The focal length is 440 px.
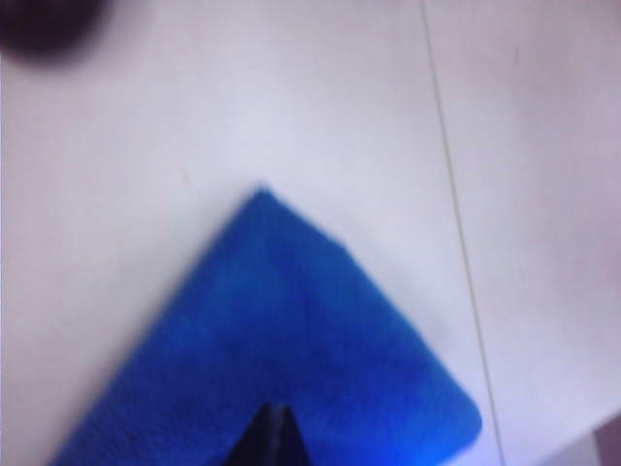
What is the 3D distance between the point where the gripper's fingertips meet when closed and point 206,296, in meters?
0.095

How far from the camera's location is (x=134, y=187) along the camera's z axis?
19.5 cm

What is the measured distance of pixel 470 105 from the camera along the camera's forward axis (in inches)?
12.48

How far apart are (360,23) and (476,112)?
4.28 inches

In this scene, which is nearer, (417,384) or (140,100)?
(140,100)

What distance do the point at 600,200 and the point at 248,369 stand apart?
1.171 feet

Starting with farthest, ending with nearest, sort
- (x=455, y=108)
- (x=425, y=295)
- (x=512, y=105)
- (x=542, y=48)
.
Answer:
(x=542, y=48) > (x=512, y=105) > (x=455, y=108) > (x=425, y=295)

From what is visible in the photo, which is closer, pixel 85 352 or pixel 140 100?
pixel 85 352

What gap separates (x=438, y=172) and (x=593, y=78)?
237mm

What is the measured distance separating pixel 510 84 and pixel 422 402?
254mm

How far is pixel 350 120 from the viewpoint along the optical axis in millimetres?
261

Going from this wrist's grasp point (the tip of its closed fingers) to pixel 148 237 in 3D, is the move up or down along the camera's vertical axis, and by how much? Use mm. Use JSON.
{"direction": "up", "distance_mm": 37}

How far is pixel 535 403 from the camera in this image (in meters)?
0.312

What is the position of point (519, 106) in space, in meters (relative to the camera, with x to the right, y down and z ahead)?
(0.158, -0.100, 0.348)

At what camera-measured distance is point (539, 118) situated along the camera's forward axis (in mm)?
359

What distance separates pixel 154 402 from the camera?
0.170m

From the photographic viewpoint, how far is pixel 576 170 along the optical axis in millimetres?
379

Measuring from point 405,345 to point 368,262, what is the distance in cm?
5.2

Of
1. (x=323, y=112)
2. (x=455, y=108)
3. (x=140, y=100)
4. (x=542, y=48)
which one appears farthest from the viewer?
(x=542, y=48)

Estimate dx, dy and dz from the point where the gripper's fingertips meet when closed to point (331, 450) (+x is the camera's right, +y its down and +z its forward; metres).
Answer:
(0.015, 0.058, 0.101)

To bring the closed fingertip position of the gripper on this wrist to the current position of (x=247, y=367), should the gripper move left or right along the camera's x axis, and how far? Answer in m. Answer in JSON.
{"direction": "left", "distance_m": 0.020}

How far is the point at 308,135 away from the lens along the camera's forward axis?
0.244 meters

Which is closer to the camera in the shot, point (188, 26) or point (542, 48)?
point (188, 26)

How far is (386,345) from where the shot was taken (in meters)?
0.219

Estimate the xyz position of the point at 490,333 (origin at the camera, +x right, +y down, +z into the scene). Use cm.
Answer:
(11.6, 6.7, 29.9)

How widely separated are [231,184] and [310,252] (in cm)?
5.3

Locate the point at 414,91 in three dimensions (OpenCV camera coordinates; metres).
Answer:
(0.063, -0.094, 0.290)
